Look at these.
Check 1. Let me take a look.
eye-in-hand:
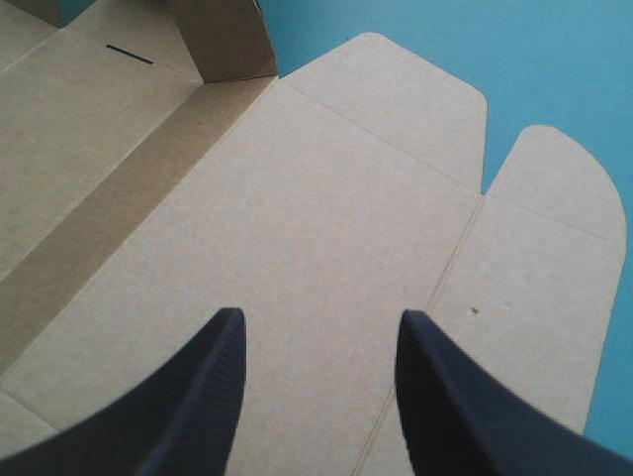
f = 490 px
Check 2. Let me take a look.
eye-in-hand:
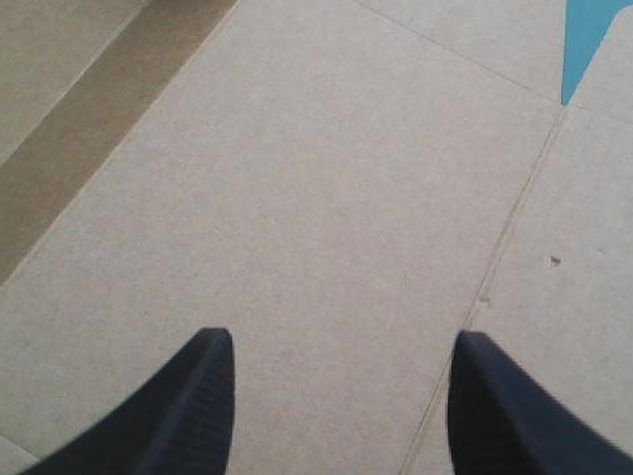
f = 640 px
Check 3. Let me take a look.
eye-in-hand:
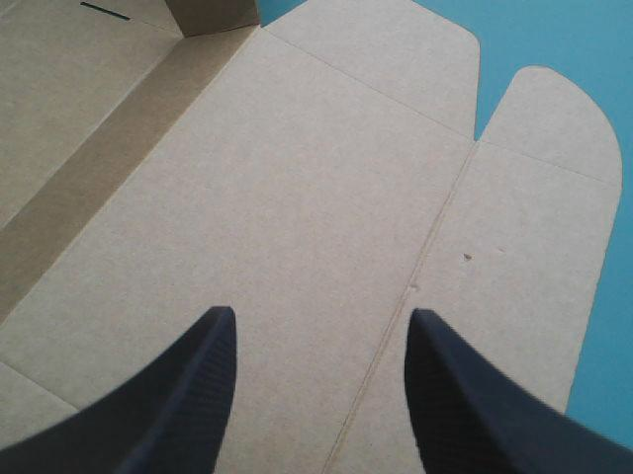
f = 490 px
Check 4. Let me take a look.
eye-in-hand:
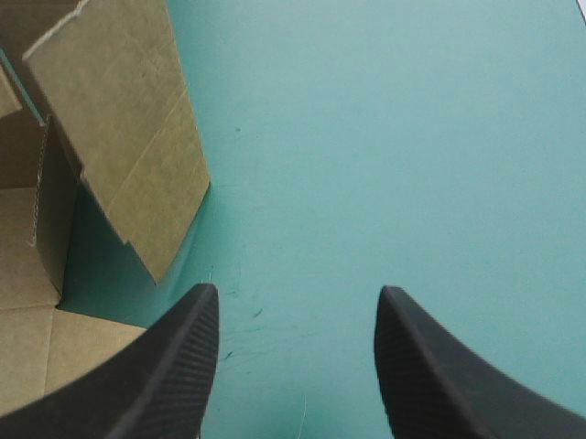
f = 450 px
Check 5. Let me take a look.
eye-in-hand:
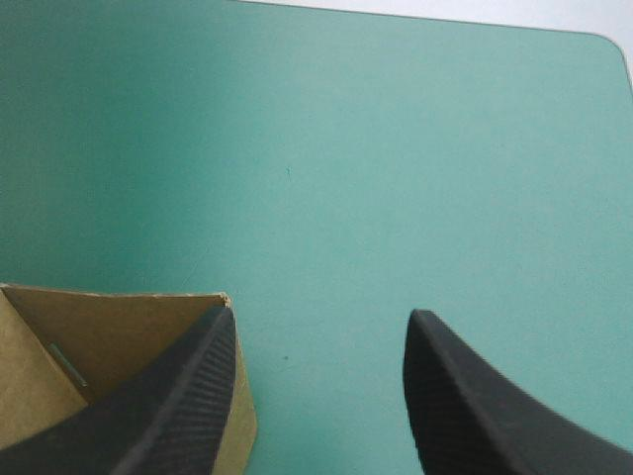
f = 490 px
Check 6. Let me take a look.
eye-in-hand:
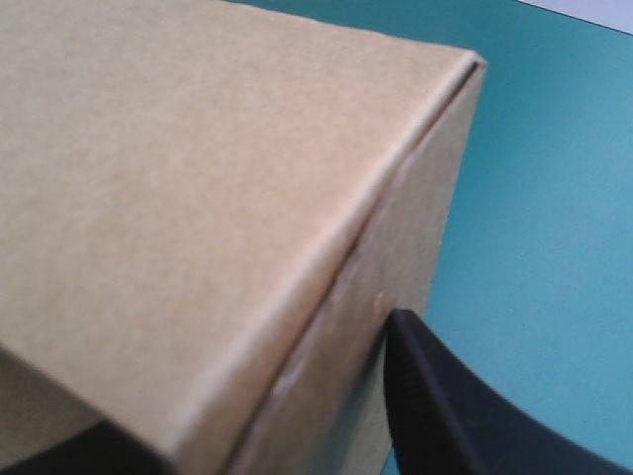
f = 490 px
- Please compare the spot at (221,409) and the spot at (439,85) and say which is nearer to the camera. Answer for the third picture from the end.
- The spot at (221,409)
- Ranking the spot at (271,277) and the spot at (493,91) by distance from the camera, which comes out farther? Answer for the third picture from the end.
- The spot at (493,91)
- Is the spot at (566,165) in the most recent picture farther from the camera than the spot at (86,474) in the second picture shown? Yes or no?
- Yes
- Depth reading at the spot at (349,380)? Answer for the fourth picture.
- Approximately 0.296 meters
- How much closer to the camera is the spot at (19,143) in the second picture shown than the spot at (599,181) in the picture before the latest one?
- 0.123 meters
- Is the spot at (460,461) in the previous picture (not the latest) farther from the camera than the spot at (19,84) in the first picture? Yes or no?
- No
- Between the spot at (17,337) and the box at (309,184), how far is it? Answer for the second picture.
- Approximately 0.153 meters
